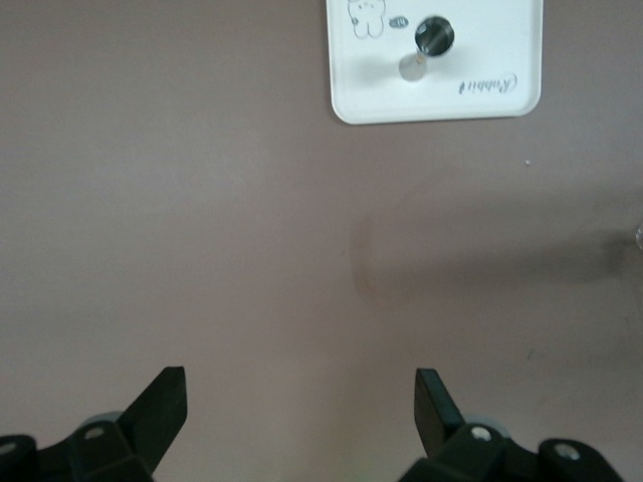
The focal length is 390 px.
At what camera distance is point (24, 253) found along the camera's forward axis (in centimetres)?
60.0

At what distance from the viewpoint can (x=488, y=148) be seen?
0.589m

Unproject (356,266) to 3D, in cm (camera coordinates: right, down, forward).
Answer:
(4.9, 3.3, 61.4)

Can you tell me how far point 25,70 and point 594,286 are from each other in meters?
0.929

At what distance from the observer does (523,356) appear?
2.108 feet

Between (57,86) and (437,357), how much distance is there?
2.346 feet

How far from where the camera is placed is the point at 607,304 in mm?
631

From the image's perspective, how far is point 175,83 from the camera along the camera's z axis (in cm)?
56.7

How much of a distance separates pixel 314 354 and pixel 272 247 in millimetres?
189

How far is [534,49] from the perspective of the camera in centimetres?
56.7

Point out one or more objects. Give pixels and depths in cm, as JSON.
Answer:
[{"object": "tray", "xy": [482, 99], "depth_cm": 57.7}]

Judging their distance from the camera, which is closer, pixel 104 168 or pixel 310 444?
pixel 104 168

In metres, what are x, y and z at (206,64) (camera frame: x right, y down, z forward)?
(-0.172, -0.263, 0.563)

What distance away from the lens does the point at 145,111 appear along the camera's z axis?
57.2 cm

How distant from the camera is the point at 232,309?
2.037 feet

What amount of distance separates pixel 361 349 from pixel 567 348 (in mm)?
344
